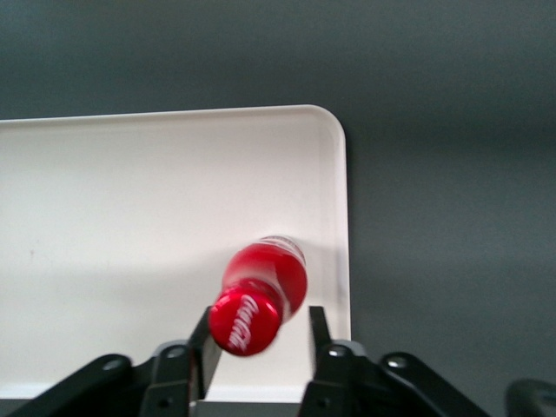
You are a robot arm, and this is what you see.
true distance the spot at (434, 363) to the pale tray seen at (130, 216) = 31.2cm
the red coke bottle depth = 14.0cm
